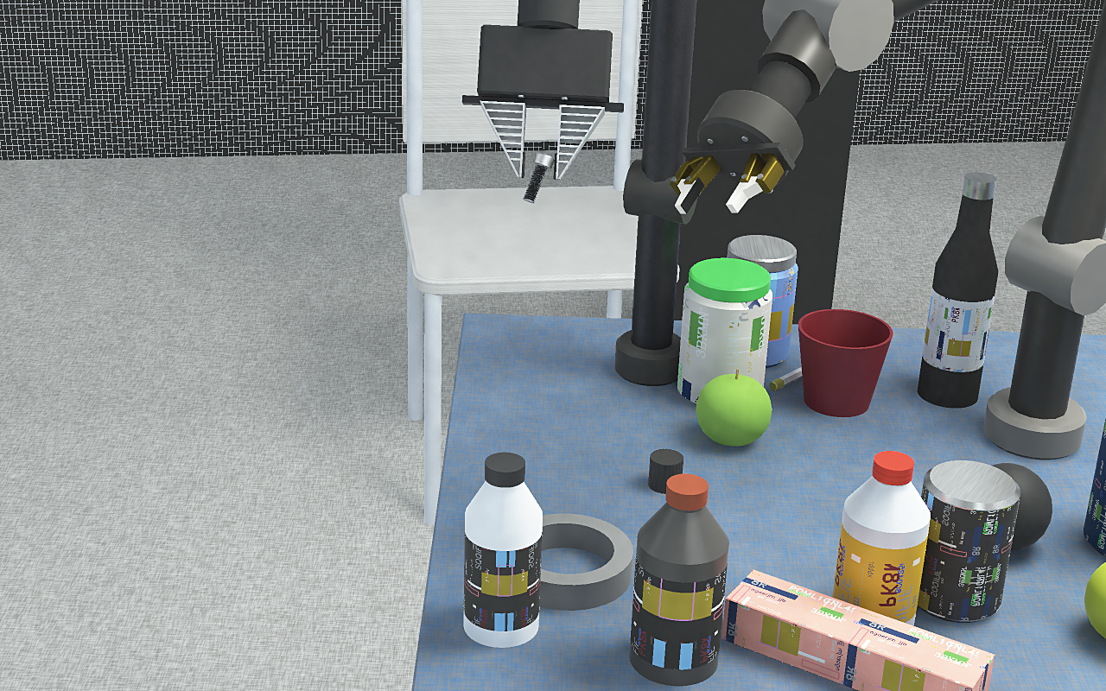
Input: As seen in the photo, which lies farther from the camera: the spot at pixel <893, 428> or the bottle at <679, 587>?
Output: The spot at pixel <893, 428> is more distant.
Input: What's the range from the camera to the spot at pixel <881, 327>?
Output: 5.4 feet from the camera.
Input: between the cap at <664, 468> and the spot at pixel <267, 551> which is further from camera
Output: It's the spot at pixel <267, 551>.
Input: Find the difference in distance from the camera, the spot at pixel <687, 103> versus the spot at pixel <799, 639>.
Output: The spot at pixel <687, 103> sits 1.1 feet further back.
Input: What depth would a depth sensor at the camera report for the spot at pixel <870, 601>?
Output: About 4.2 feet from the camera.
